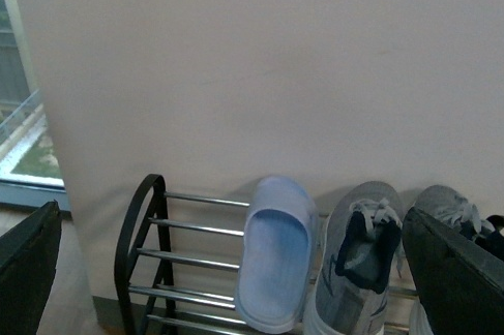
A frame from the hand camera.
I'm aiming for the grey sneaker at column 347, row 305: left or right from here?
[A] right
[B] left
A
Should the arm shift up or down, in the image from its camera, to be aimed at the grey sneaker at column 347, row 305?
[A] up
[B] down
B
